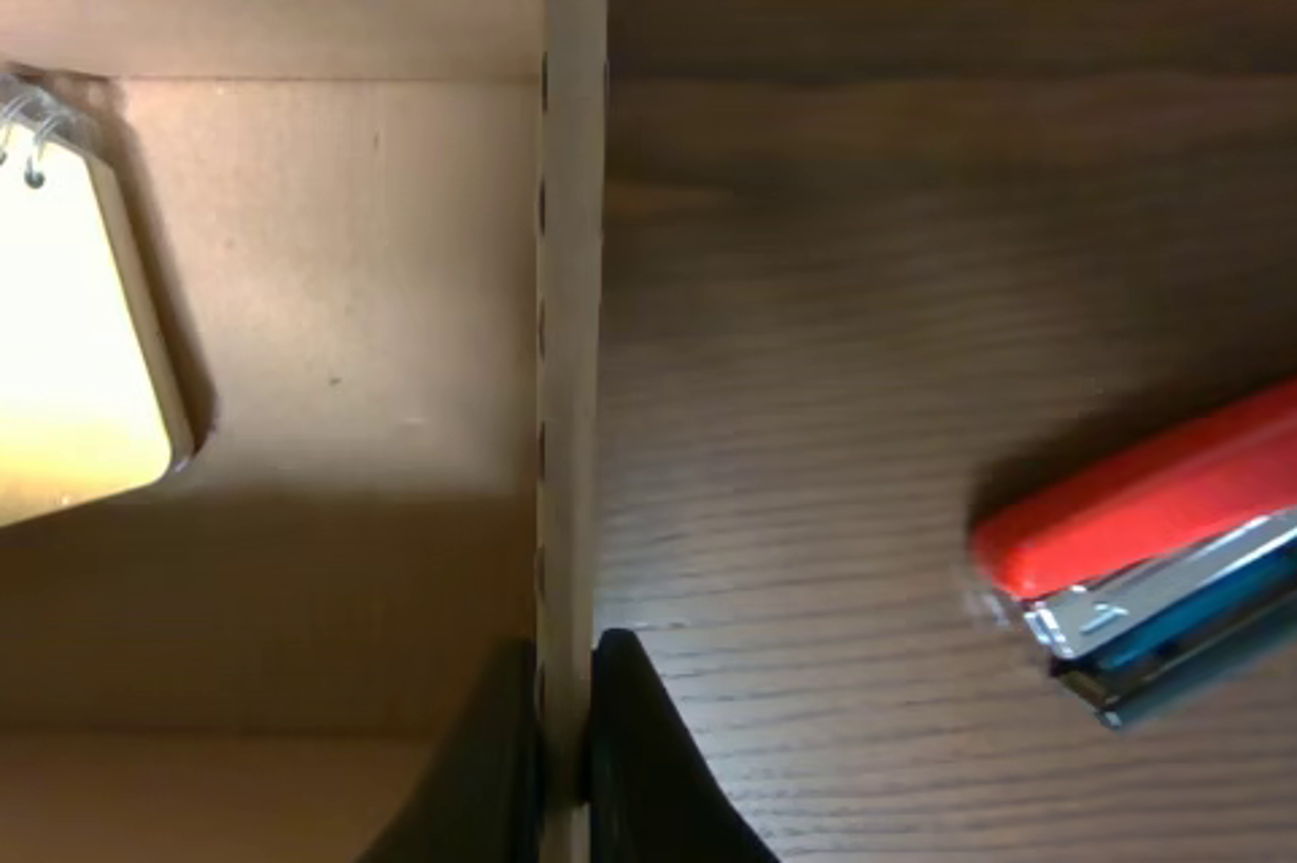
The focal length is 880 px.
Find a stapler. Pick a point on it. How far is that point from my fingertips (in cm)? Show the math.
Where the fingertips would meet: at (551, 703), depth ≈ 9.5 cm
Stapler: at (1187, 551), depth ≈ 15.5 cm
Ahead = object depth − fingertip depth = 15.5 − 9.5 = 6.0 cm
Right of the fingertips ≈ 11.4 cm
Down from the fingertips ≈ -0.5 cm
Straight-line distance = √(ahead² + right² + down²) = √(6.0² + 11.4² + (-0.5)²) = 12.9 cm
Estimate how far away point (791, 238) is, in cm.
17.1
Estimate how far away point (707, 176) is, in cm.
17.1
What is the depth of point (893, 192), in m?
0.17
